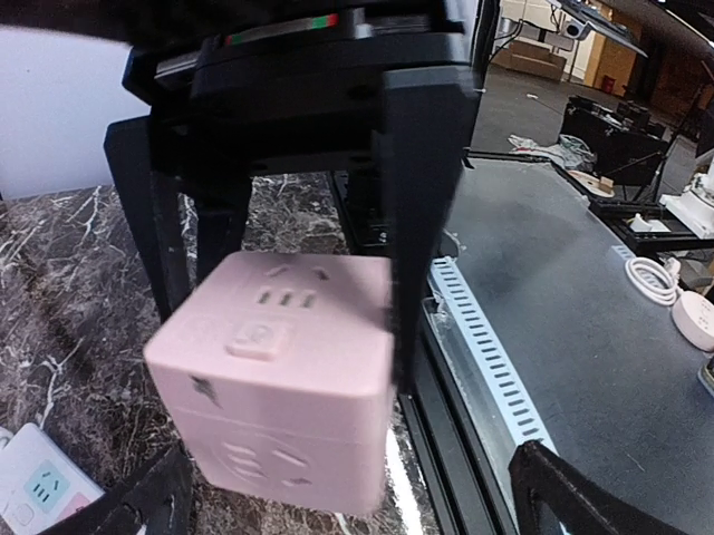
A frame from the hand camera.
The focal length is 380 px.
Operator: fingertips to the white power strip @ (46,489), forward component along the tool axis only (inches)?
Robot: 1.6 inches
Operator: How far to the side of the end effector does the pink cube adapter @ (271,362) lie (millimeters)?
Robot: 19 millimeters to the left
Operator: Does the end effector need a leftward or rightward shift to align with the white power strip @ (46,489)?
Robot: left
